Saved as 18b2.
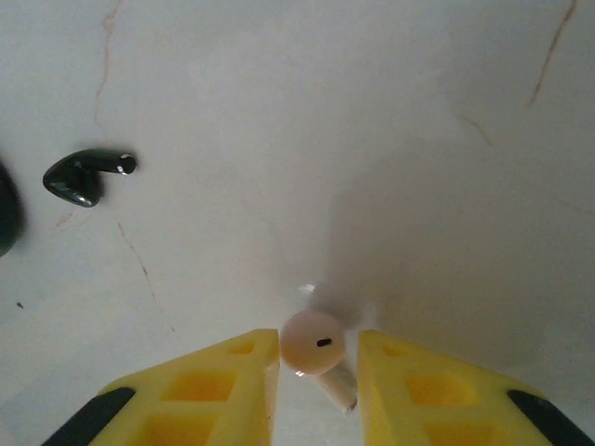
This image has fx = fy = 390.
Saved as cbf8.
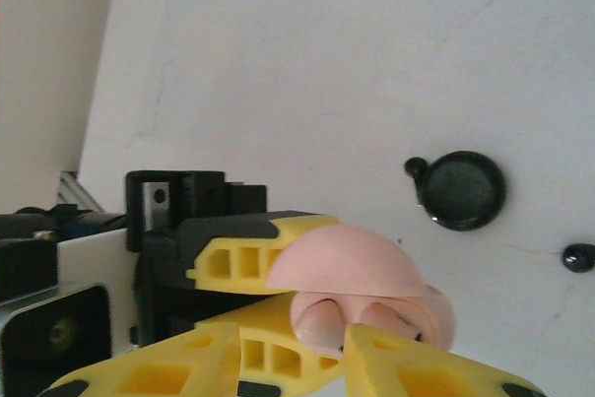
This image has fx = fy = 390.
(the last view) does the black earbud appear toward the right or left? Right
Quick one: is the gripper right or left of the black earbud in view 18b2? Right
